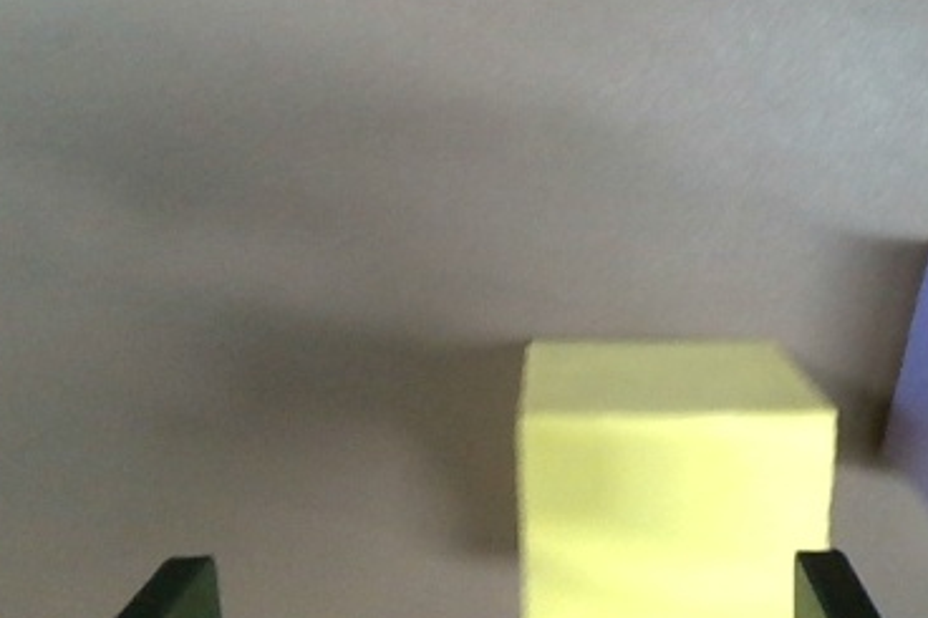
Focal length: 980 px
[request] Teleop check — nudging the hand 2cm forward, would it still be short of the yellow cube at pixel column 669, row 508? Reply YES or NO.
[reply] YES
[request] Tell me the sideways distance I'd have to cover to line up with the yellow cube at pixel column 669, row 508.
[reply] right 0.031m
